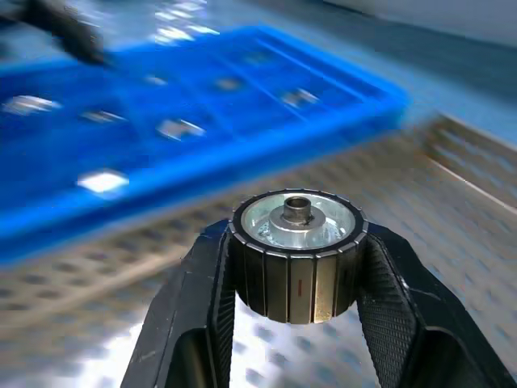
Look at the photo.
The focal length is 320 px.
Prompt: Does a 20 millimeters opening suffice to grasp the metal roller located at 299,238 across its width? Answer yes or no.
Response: no

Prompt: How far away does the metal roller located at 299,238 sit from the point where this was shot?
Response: 77 millimeters

